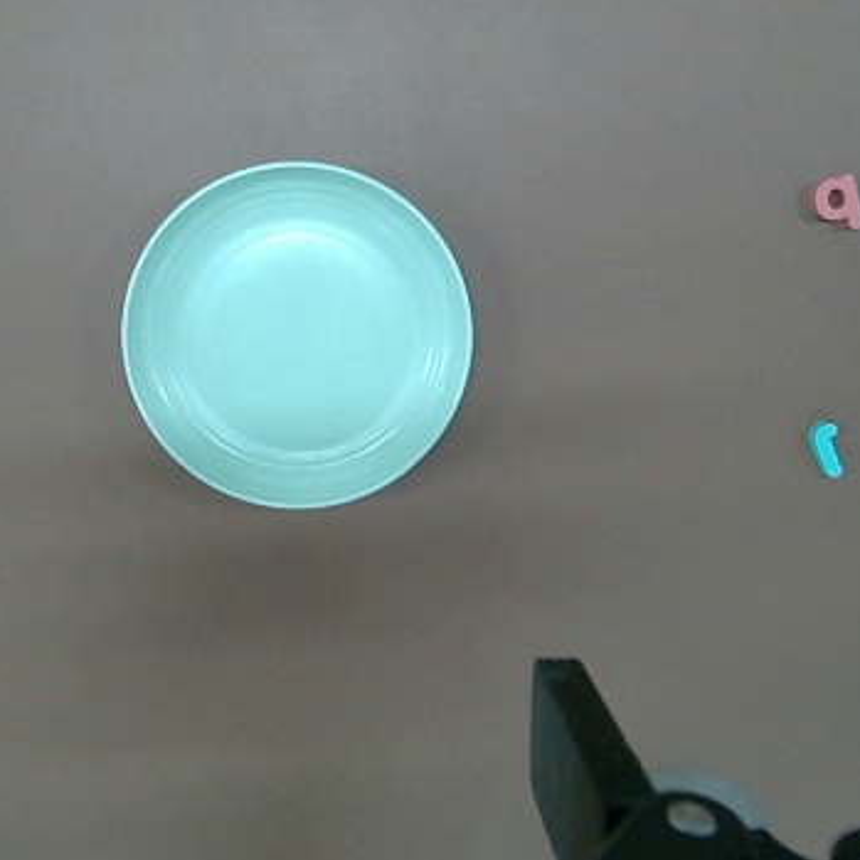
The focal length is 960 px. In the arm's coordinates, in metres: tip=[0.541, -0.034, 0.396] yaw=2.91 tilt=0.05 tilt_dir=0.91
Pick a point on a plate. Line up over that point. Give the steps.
Plate: at (296, 338)
Spot straight below the gripper: (310, 335)
Gap right in the image ~ -0.007 m
Gap up in the image ~ -0.002 m
Image right, in the arm's axes = (cos(yaw), sin(yaw)) = (cos(2.91), sin(2.91)) = (-0.973, 0.230)
Image up, in the arm's axes = (-sin(yaw), cos(yaw)) = (-0.230, -0.973)
Move = gap right * image right + gap up * image up = -0.007 * (-0.973, 0.230) + (-0.002) * (-0.230, -0.973) = (0.007, 0.000) m
New position = tip + move = (0.541, -0.034) + (0.007, 0.000) = (0.548, -0.034) m
Length of the move = sqrt(0.007**2 + 0.000**2) = 0.007 m
Lined up to begin with (within 0.02 m)? 0.007 < 0.02, so yes
